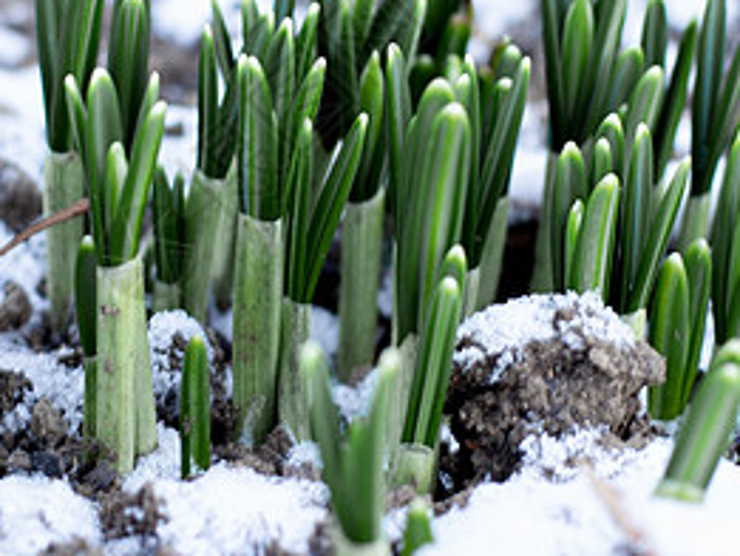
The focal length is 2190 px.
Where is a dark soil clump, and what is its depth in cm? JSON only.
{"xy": [545, 398], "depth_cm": 40.1}
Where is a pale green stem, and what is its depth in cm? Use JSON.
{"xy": [256, 324], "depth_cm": 41.4}
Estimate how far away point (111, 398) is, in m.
0.397
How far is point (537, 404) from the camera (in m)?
0.401
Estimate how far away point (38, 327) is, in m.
0.454
